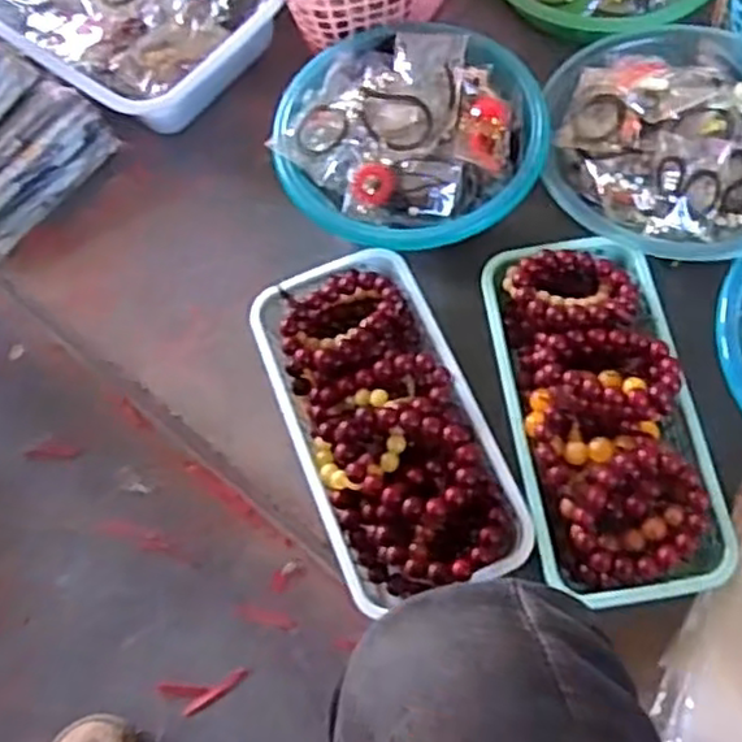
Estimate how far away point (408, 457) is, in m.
0.581
